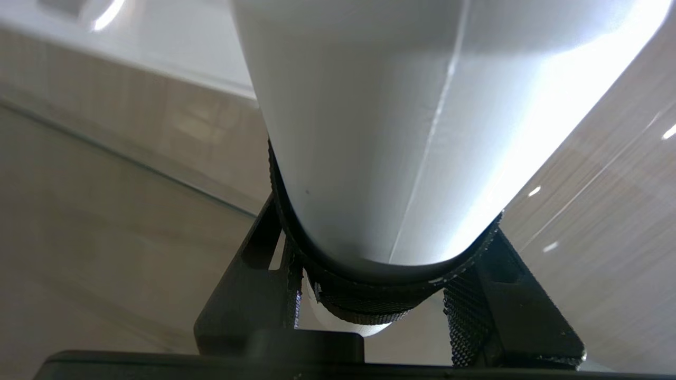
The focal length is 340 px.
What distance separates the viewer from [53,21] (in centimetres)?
24.4

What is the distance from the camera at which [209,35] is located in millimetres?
251

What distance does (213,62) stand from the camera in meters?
0.266

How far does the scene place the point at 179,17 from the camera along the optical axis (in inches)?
9.57

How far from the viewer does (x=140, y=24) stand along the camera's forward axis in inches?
9.68
